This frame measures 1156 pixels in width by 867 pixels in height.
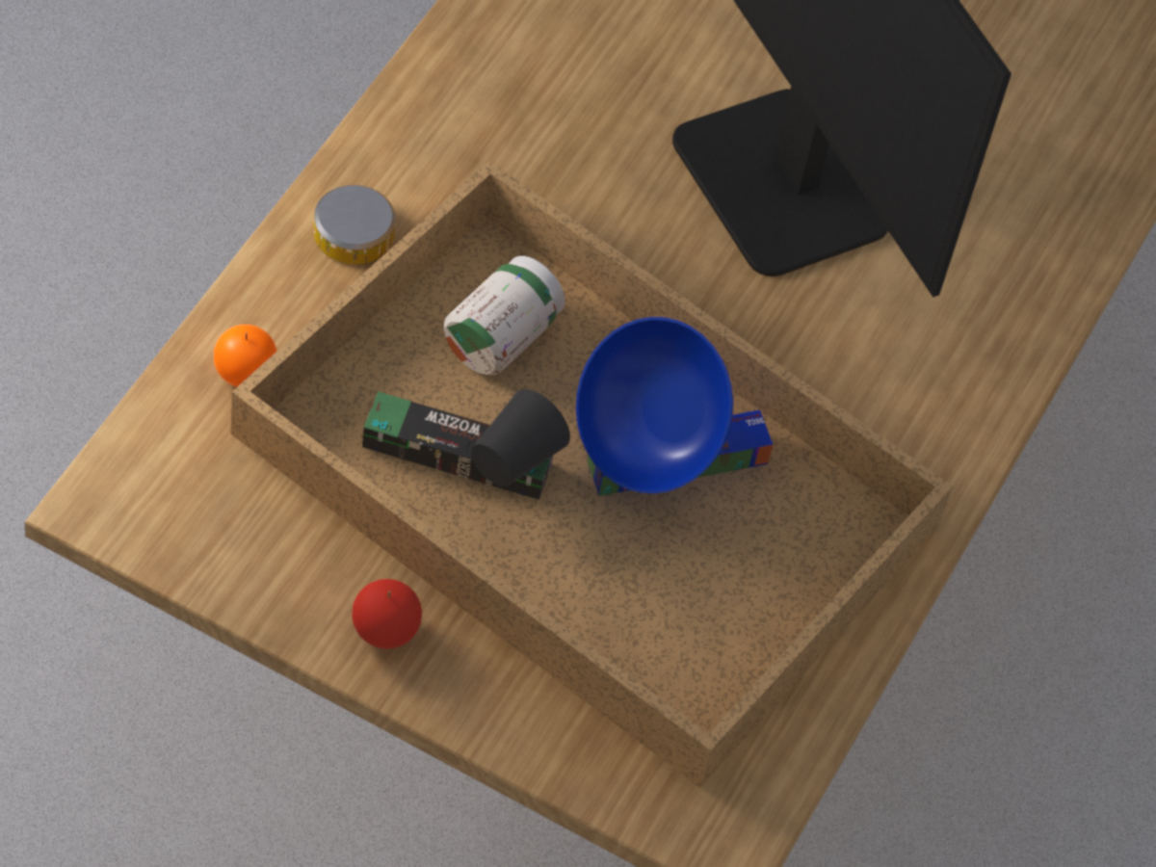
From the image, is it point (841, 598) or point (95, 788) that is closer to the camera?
point (841, 598)

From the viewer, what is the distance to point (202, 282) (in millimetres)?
4347

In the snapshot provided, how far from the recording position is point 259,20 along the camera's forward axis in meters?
4.60

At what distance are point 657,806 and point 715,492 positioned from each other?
36.4 centimetres

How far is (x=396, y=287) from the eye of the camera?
3.47 metres

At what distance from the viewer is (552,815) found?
319.3 cm

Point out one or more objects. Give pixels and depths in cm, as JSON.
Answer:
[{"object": "cup", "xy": [520, 438], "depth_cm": 328.0}, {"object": "can", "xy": [354, 224], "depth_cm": 349.5}]

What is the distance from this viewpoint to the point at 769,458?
340.8cm

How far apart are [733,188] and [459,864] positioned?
34.76 inches

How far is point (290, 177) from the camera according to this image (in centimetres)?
445.7

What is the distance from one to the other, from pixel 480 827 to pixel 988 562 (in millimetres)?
756

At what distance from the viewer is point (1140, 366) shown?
4.43 metres

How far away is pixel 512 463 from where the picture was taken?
327.4cm

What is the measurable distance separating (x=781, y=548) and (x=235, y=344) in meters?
0.58

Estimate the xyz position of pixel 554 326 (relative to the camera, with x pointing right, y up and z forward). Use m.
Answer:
(-0.025, 0.112, 3.488)

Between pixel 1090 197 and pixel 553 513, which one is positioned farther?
pixel 1090 197

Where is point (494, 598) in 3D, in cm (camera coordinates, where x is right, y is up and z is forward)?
(-8.0, -15.9, 323.2)

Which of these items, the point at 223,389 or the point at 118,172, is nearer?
the point at 223,389
